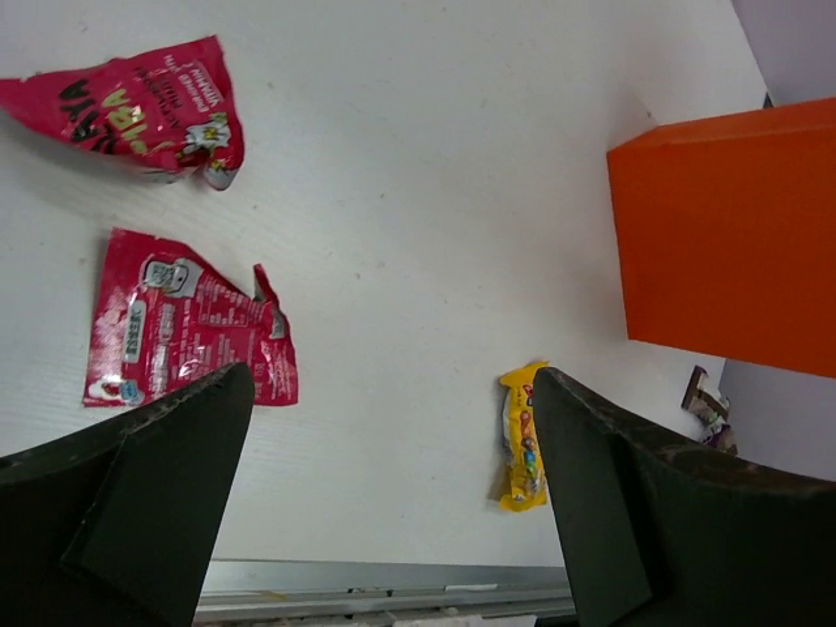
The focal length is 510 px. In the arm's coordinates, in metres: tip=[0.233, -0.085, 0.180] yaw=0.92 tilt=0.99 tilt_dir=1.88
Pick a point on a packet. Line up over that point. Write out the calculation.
Packet: at (173, 320)
Where the gripper would land: (207, 322)
Gap right in the image ~ -0.015 m
Gap up in the image ~ 0.001 m
Image right, in the arm's axes = (cos(yaw), sin(yaw)) = (cos(0.92), sin(0.92)) = (0.606, 0.796)
Image up, in the arm's axes = (-sin(yaw), cos(yaw)) = (-0.796, 0.606)
Move = gap right * image right + gap up * image up = -0.015 * (0.606, 0.796) + 0.001 * (-0.796, 0.606) = (-0.010, -0.011) m
Target = tip + move = (0.233, -0.085) + (-0.010, -0.011) = (0.223, -0.096) m
Distance to move = sqrt((-0.010)**2 + (-0.011)**2) = 0.015 m
Lined up to begin with (within 0.02 m)? 0.015 < 0.02, so yes
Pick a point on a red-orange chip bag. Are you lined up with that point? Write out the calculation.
Red-orange chip bag: at (158, 107)
Where the gripper would land: (207, 322)
Gap right in the image ~ -0.018 m
Gap up in the image ~ 0.102 m
Image right, in the arm's axes = (cos(yaw), sin(yaw)) = (cos(0.92), sin(0.92)) = (0.606, 0.796)
Image up, in the arm's axes = (-sin(yaw), cos(yaw)) = (-0.796, 0.606)
Move = gap right * image right + gap up * image up = -0.018 * (0.606, 0.796) + 0.102 * (-0.796, 0.606) = (-0.092, 0.047) m
Target = tip + move = (0.233, -0.085) + (-0.092, 0.047) = (0.141, -0.038) m
Distance to move = sqrt((-0.092)**2 + 0.047**2) = 0.103 m
Lined up (within 0.02 m)? 0.103 >= 0.02, so no
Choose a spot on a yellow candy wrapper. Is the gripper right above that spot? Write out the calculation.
Yellow candy wrapper: at (527, 473)
Where the gripper would land: (207, 322)
Gap right in the image ~ 0.253 m
Gap up in the image ~ -0.151 m
Image right, in the arm's axes = (cos(yaw), sin(yaw)) = (cos(0.92), sin(0.92)) = (0.606, 0.796)
Image up, in the arm's axes = (-sin(yaw), cos(yaw)) = (-0.796, 0.606)
Move = gap right * image right + gap up * image up = 0.253 * (0.606, 0.796) + (-0.151) * (-0.796, 0.606) = (0.274, 0.110) m
Target = tip + move = (0.233, -0.085) + (0.274, 0.110) = (0.507, 0.025) m
Distance to move = sqrt(0.274**2 + 0.110**2) = 0.295 m
Lined up (within 0.02 m)? 0.295 >= 0.02, so no
